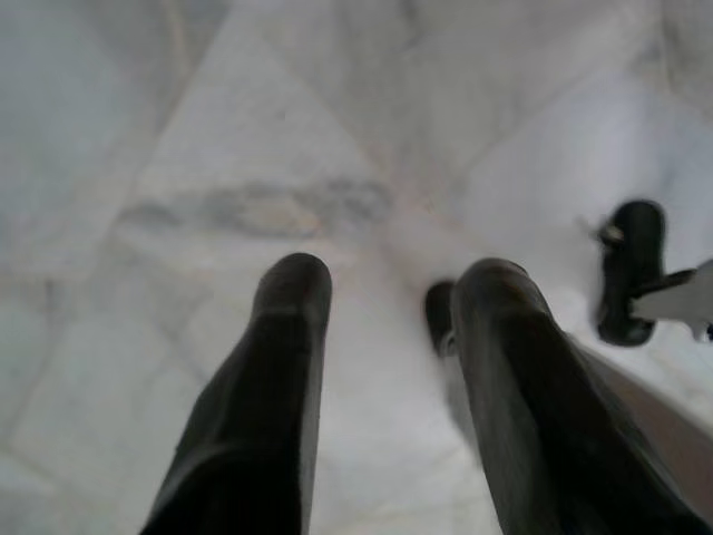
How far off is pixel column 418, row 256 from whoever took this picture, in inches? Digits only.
24.5
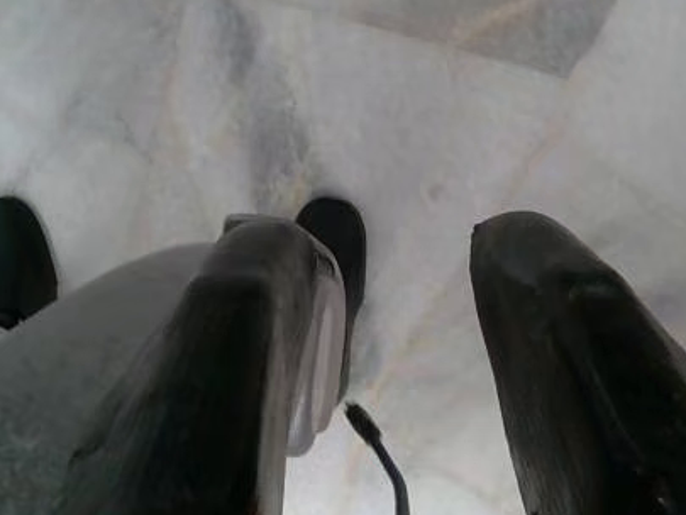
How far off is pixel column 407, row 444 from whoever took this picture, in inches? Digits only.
26.3
